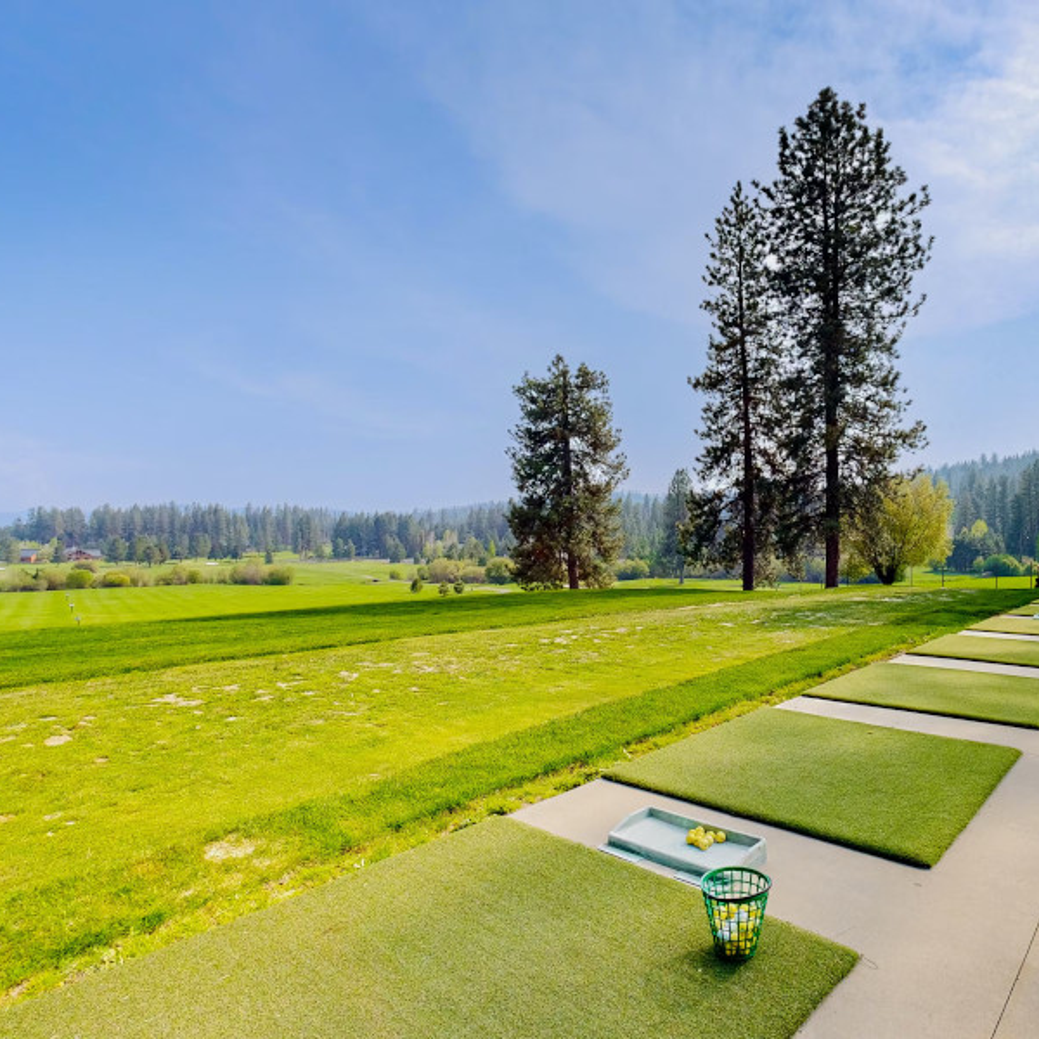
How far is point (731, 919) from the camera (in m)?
2.36
